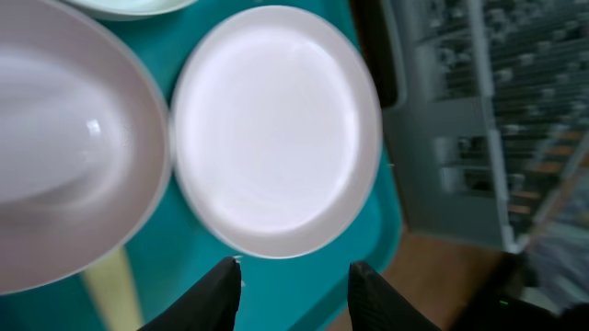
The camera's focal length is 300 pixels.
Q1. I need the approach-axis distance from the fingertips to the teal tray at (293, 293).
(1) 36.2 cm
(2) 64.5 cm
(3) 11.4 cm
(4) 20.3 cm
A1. 3

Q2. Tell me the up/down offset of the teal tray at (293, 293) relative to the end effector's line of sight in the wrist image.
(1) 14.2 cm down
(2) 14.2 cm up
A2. 1

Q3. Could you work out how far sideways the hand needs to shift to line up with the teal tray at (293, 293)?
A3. 0.2 cm left

